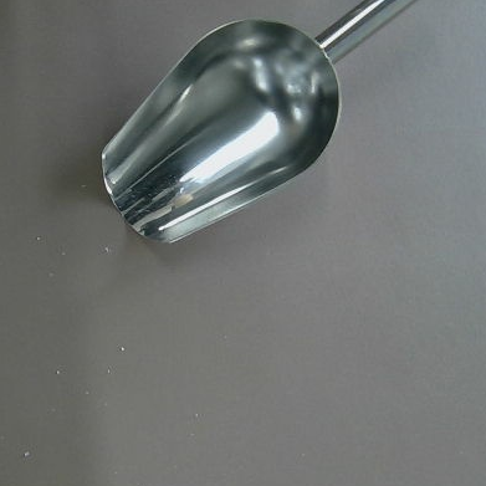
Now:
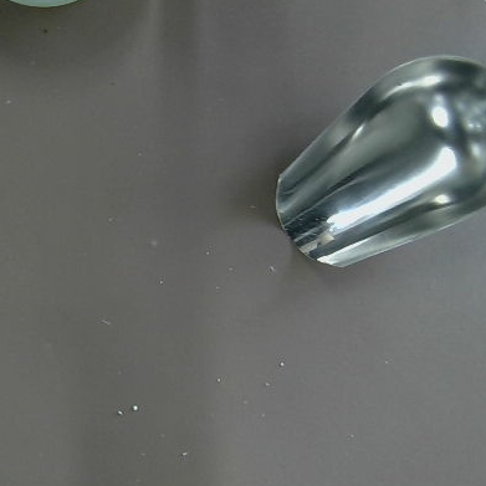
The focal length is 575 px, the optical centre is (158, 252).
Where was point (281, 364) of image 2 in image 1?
[122, 349]
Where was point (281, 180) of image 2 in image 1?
[109, 150]
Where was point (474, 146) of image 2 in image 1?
[295, 109]
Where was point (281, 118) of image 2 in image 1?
[107, 89]
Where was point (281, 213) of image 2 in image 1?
[112, 185]
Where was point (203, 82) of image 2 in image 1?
[22, 54]
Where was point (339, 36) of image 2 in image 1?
[162, 0]
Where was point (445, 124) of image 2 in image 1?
[266, 88]
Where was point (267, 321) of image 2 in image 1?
[105, 305]
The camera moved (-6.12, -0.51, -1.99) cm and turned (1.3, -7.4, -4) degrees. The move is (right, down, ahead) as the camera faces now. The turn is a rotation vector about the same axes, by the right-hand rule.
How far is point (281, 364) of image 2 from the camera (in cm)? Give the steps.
Match in image 1: (122, 349)
Lens distortion: small
Corrected for the turn = (122, 349) rotated by (-1.3, 7.4, 4) degrees = (189, 362)
Shift in x = 189 - 281 = -92 px
Pixels from centre = 189 - 158 = 31 px
Depth = (focal length · move right - pixels from centre · move ahead) / shift = (575 · (-6.12) - 31 · (-1.99)) / (-92) = (-3519 - (-61.69)) / (-92) = -3457.31 / (-92) = 37.6 cm
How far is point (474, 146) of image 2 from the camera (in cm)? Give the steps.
Match in image 1: (295, 109)
Lens distortion: small
Corrected for the turn = (295, 109) rotated by (-1.3, 7.4, 4) degrees = (385, 130)
Shift in x = 385 - 474 = -89 px
Pixels from centre = 385 - 158 = 227 px
Depth = (focal length · move right - pixels from centre · move ahead) / shift = (575 · (-6.12) - 227 · (-1.99)) / (-89) = (-3519 - (-451.73)) / (-89) = -3067.27 / (-89) = 34.5 cm
